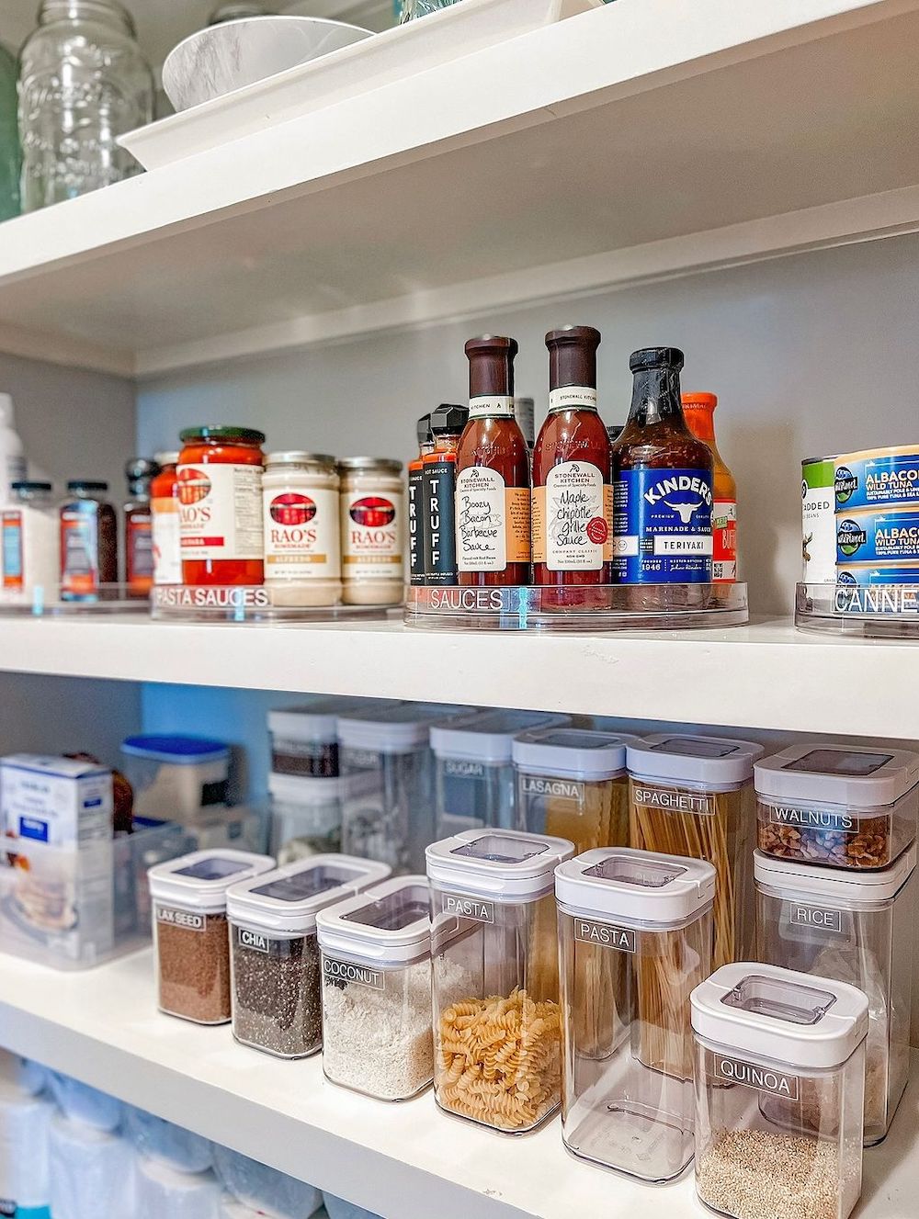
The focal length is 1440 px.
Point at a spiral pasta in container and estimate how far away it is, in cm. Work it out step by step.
Location: (495, 976)
Endpoints: (493, 830), (503, 1130)
Apparent span = sqrt((503 - 493)^2 + (1130 - 830)^2) = 300 px
Actual span: about 19.8 cm
Depth = focal length * actual span / apparent span = 1440 * 19.8 / 300 = 95.0 cm
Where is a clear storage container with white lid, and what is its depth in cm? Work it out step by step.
Location: (631, 1003)
Endpoints: (629, 1171), (634, 852)
Apparent span = sqrt((634 - 629)^2 + (1171 - 852)^2) = 319 px
Actual span: about 20.0 cm
Depth = focal length * actual span / apparent span = 1440 * 20.0 / 319 = 90.3 cm
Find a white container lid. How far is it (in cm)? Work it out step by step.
Location: (780, 1014)
Endpoints: (690, 999), (867, 1029)
Apparent span = sqrt((867 - 690)^2 + (1029 - 999)^2) = 180 px
Actual span: about 10.3 cm
Depth = focal length * actual span / apparent span = 1440 * 10.3 / 180 = 82.4 cm
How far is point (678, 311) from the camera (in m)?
1.102
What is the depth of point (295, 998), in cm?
103.1
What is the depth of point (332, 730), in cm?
123.8
